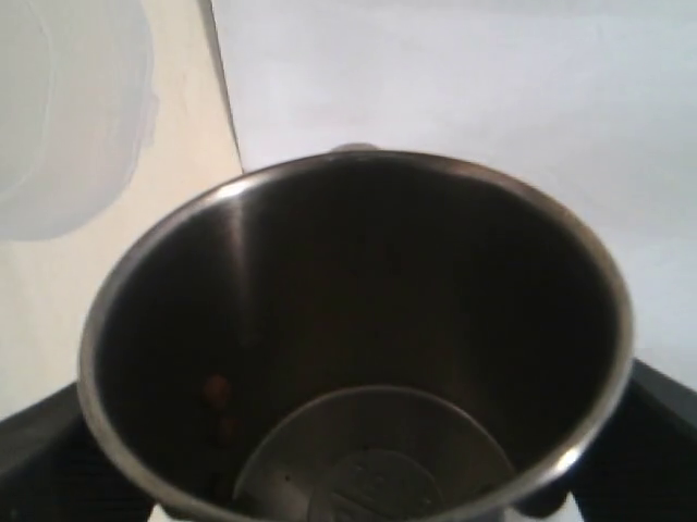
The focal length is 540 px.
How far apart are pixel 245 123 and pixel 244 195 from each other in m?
0.337

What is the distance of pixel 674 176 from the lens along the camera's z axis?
0.299 metres

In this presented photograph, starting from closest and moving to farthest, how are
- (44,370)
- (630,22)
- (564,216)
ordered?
1. (564,216)
2. (630,22)
3. (44,370)

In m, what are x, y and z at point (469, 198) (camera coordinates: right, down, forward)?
(0.024, -0.008, 0.105)

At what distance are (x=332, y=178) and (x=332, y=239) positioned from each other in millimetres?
14

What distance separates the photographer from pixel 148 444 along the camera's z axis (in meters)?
0.086

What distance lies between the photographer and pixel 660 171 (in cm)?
30.2

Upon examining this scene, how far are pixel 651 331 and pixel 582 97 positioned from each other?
150 millimetres

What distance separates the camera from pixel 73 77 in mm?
313

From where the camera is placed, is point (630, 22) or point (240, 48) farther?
point (240, 48)

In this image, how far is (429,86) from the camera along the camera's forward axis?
13.81 inches

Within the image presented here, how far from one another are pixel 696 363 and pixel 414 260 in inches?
11.62

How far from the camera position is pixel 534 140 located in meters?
0.331

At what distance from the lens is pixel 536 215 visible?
95mm

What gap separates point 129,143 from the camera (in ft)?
1.153

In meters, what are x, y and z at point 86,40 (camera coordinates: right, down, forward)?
(-0.153, -0.117, 0.317)

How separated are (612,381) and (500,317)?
3.9 cm

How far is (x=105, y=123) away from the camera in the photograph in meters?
0.334

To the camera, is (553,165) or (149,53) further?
(149,53)

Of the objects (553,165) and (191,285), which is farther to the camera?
(553,165)

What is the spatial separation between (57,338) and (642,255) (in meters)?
0.350

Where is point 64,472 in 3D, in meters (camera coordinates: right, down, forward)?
(-0.038, 0.031, 0.072)

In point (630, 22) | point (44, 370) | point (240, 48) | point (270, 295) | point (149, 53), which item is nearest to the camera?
point (270, 295)
